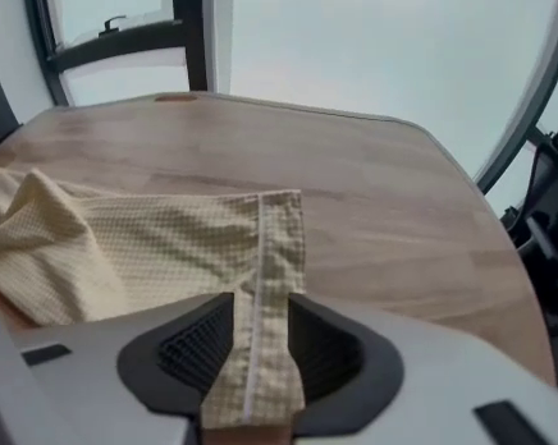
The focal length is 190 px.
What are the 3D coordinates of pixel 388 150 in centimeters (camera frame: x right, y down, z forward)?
(20.8, -13.0, 32.4)

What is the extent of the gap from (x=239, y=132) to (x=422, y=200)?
310mm

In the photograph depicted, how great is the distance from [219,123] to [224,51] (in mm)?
527

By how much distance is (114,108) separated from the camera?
34.6 centimetres

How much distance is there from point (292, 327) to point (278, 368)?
4.6 cm

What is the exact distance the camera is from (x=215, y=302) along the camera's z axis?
9.7cm

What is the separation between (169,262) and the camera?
161 millimetres

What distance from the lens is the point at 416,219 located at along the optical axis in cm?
22.6

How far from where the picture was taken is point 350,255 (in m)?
0.19

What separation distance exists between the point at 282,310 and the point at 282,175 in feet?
0.53

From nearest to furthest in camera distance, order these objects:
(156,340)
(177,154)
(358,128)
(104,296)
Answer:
1. (156,340)
2. (104,296)
3. (177,154)
4. (358,128)

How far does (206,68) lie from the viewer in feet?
1.74

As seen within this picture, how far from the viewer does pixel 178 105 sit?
0.36m

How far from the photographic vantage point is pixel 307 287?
16.4cm

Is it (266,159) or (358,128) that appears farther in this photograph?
(358,128)

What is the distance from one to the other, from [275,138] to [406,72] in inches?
28.73

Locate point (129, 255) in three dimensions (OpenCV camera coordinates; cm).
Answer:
(-14.4, 3.6, 15.7)

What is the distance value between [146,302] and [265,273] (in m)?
0.11

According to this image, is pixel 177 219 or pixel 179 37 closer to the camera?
pixel 177 219

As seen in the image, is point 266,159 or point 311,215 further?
point 266,159

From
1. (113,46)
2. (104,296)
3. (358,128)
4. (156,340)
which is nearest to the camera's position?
(156,340)

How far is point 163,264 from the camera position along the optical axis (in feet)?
0.52

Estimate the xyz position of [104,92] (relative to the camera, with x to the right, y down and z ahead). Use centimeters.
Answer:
(-88.0, -63.8, 61.1)
